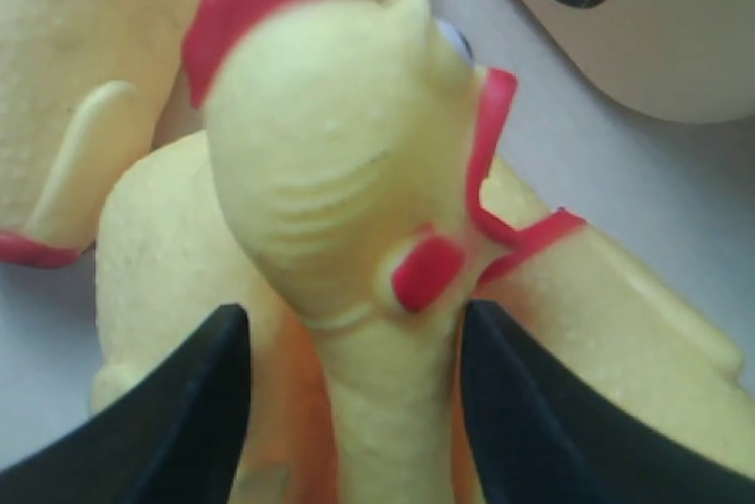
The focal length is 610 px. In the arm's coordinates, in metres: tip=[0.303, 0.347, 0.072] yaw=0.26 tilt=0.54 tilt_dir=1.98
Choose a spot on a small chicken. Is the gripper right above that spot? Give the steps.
Small chicken: at (334, 159)
Spot straight below the gripper: (354, 346)
Error right in the picture ~ -0.001 m
Error up in the picture ~ 0.030 m
Picture right, in the arm's axes = (cos(yaw), sin(yaw)) = (cos(0.26), sin(0.26)) = (0.966, 0.257)
Picture up, in the arm's axes = (-sin(yaw), cos(yaw)) = (-0.257, 0.966)
Move = error right * picture right + error up * picture up = -0.001 * (0.966, 0.257) + 0.030 * (-0.257, 0.966) = (-0.009, 0.029) m
New position = tip + move = (0.303, 0.347) + (-0.009, 0.029) = (0.294, 0.376) m
Distance to move = sqrt((-0.009)**2 + 0.029**2) = 0.030 m
Lined up (within 0.02 m)? 0.030 >= 0.02, so no
